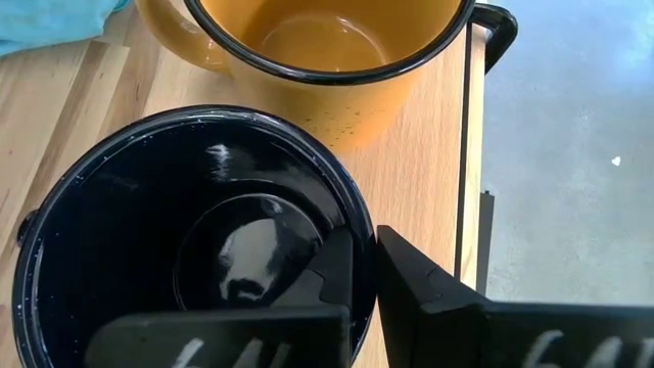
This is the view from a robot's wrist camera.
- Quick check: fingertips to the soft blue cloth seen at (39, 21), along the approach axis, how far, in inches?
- 10.8in
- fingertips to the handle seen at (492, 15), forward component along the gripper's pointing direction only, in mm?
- 327mm
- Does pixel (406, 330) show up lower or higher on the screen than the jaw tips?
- lower
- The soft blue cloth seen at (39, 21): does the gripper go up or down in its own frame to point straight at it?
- up
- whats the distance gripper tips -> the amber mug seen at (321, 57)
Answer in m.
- 0.134m
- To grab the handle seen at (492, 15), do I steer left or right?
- right
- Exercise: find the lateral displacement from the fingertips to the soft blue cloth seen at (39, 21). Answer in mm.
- left by 310mm
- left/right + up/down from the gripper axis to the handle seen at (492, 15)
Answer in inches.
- right by 6.8in, up by 4.1in
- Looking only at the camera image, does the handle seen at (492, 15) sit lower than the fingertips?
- no
